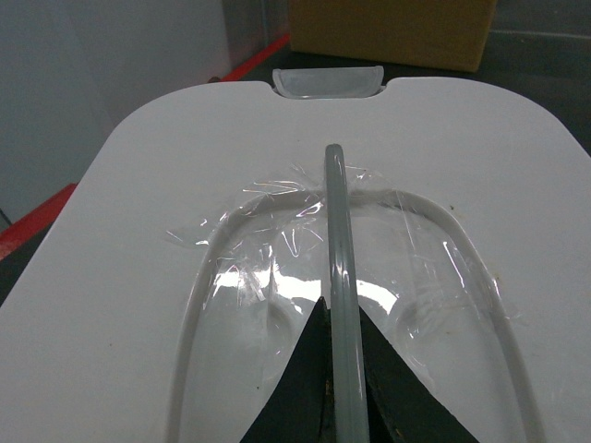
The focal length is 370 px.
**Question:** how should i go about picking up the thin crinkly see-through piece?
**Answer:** pinch a loose edge and lift gently

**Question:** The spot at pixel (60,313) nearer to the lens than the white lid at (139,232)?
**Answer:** Yes

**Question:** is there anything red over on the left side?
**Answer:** yes, there's a red strip running along the left.

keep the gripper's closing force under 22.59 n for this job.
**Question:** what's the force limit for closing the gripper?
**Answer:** 22.59 n

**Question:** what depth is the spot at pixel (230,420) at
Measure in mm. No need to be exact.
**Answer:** 100

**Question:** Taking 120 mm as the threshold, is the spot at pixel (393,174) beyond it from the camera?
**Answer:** Yes

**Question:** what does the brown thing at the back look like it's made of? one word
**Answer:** cardboard

